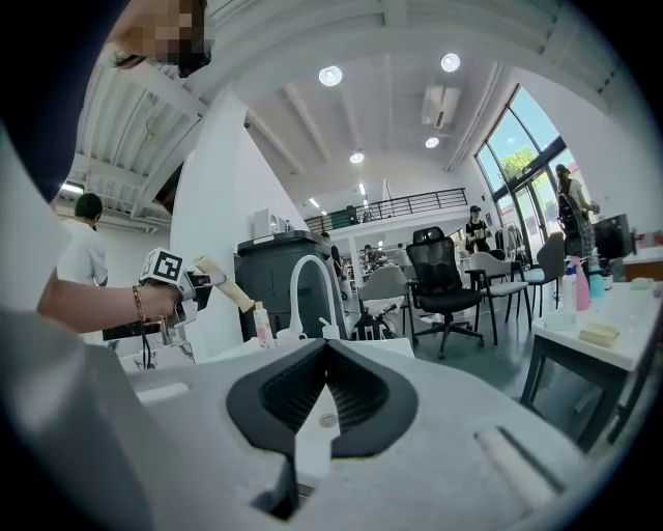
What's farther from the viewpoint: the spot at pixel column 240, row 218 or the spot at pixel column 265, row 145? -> The spot at pixel column 265, row 145
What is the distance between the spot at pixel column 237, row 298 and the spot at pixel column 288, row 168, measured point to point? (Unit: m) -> 6.75 meters
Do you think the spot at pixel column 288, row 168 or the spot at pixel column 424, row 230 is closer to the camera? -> The spot at pixel column 424, row 230
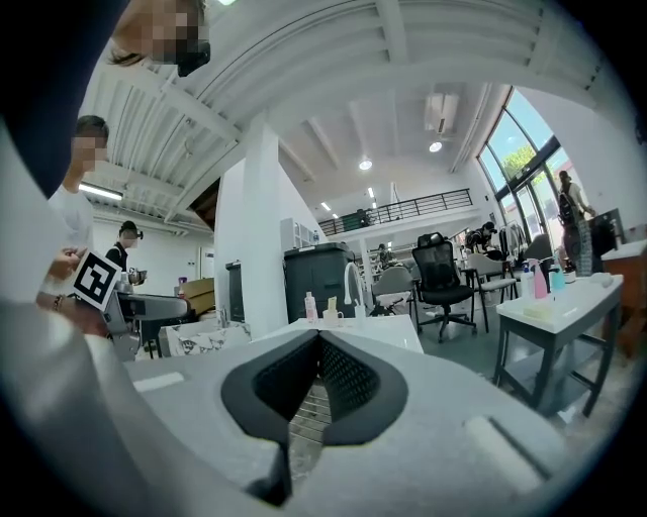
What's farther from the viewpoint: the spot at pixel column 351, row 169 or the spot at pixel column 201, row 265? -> The spot at pixel column 351, row 169
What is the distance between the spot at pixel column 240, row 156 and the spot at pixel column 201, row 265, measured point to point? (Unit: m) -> 3.41 meters
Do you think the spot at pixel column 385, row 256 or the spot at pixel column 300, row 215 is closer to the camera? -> The spot at pixel column 300, row 215
